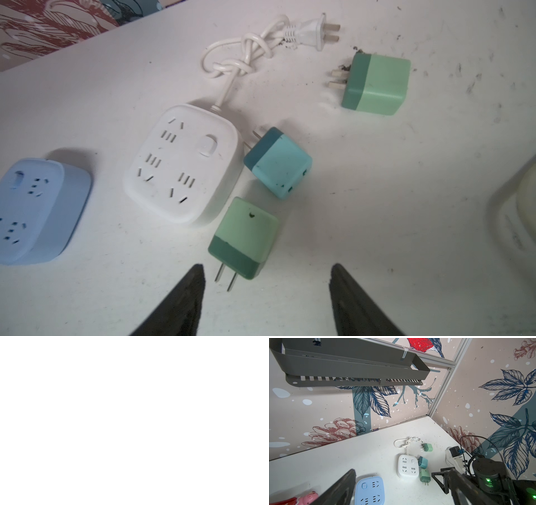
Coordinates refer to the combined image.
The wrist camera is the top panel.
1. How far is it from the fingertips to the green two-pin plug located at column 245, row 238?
about 47 mm
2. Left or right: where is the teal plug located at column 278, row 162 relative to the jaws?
right
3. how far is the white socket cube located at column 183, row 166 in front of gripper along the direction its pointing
about 86 mm
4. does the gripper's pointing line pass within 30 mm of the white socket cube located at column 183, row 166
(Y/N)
N
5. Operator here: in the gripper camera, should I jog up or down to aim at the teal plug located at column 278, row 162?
up
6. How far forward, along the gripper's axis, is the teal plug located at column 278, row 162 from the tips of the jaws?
about 74 mm
